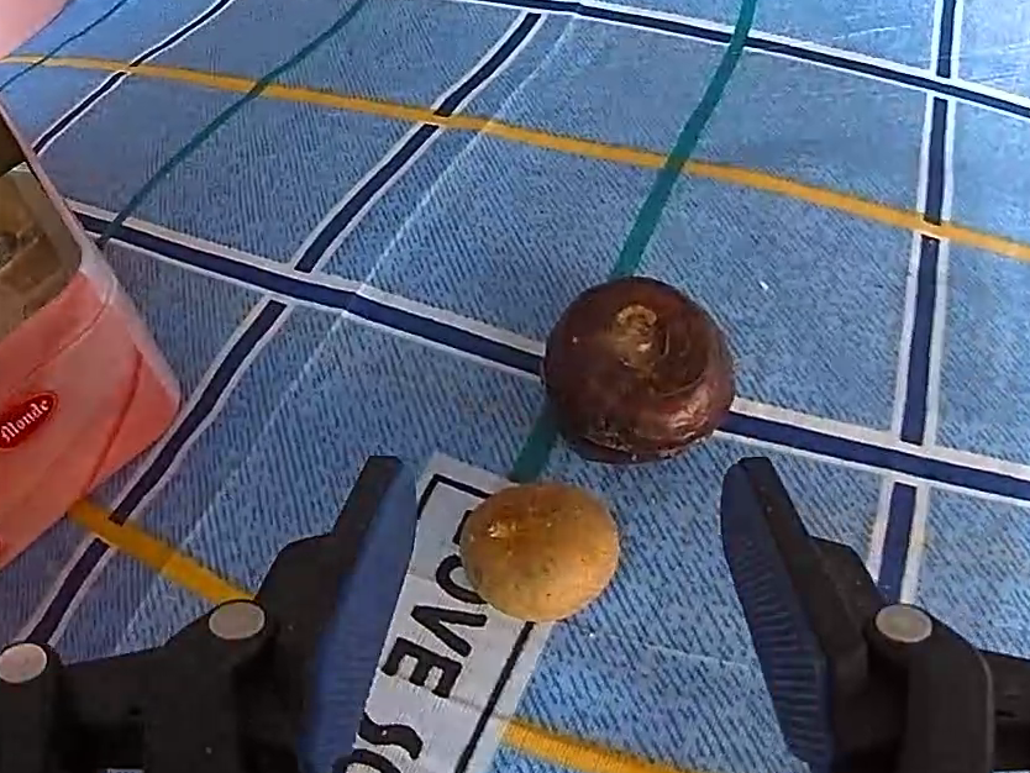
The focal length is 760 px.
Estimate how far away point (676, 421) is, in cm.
14.2
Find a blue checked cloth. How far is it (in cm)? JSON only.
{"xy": [800, 72], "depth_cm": 25.4}
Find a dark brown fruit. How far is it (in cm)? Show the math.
Pixel: (636, 368)
Endpoints: (547, 399), (725, 340)
Size in pixels = sqrt((725 - 547)**2 + (399 - 340)**2) = 188 px
True size ~ 3.7 cm
Distance from the camera = focal length * true size / size in pixels = 760 * 3.7 / 188 = 15.0 cm
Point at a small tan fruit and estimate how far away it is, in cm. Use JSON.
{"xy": [541, 550], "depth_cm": 12.1}
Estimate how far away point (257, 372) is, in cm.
17.1
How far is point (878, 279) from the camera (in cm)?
18.8
